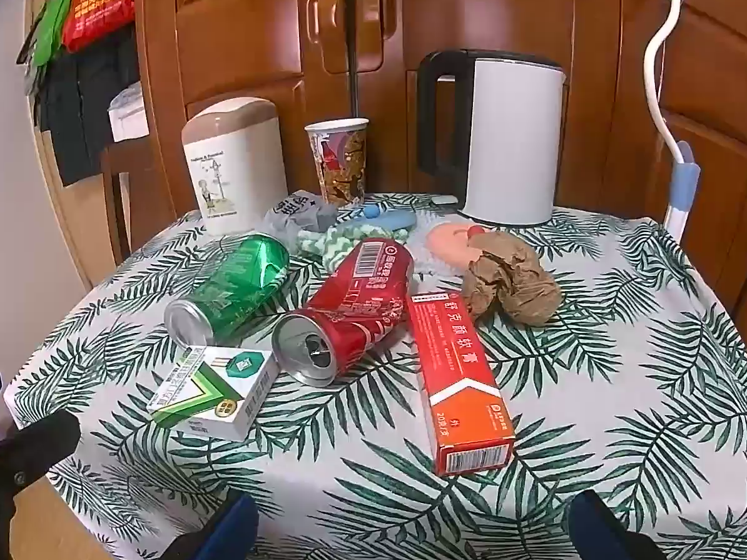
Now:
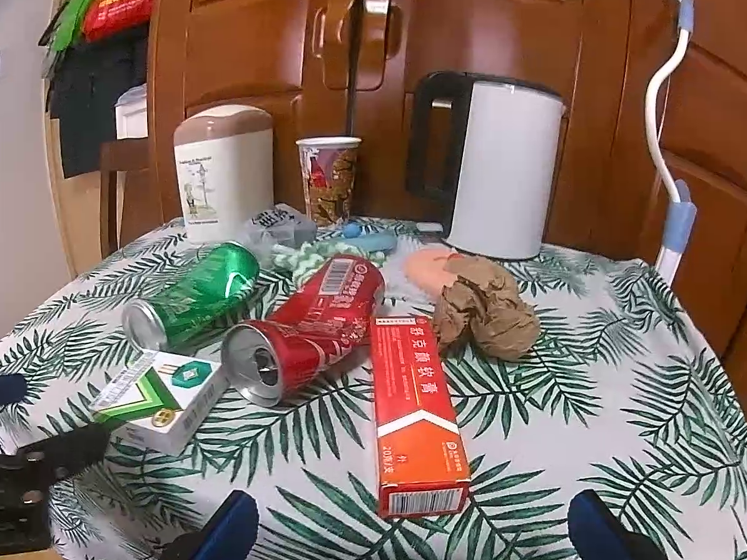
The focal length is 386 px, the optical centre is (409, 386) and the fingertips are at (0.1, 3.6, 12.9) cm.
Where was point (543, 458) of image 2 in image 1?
[574, 414]
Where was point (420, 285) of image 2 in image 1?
[445, 260]
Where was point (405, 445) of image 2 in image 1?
[455, 410]
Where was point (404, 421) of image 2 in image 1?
[452, 390]
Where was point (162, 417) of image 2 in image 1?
[225, 407]
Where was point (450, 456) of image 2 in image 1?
[496, 417]
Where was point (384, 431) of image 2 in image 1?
[436, 400]
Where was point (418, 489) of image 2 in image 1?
[471, 448]
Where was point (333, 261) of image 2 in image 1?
[363, 244]
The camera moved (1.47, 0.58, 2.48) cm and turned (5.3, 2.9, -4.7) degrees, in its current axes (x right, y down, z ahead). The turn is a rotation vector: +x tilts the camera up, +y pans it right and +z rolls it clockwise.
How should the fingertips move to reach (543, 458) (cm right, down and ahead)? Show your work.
Match in image 1: (574, 414)
Lens distortion: small
Without the rotation = (574, 414) rotated by (-5.3, -2.9, 4.7) degrees = (549, 462)
Parallax in x = 549 - 543 = 6 px, too small to triangulate
Estimated depth: about 21.7 cm
Right of the camera: about 8.0 cm
Down from the camera: about 4.3 cm
Offset = (right, down, depth) - fingertips = (8.0, 4.3, 21.7) - (0.1, 3.6, 12.9) = (7.9, 0.7, 8.8) cm
Would the fingertips close on that exact spot? no
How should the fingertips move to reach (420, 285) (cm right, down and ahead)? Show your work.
Match in image 1: (445, 260)
Lens distortion: too large to triangulate
Estimated depth: about 34.5 cm
Right of the camera: about 1.0 cm
Down from the camera: about -9.3 cm
Offset = (right, down, depth) - fingertips = (1.0, -9.3, 34.5) - (0.1, 3.6, 12.9) = (0.9, -12.9, 21.6) cm
Would the fingertips close on that exact spot? no
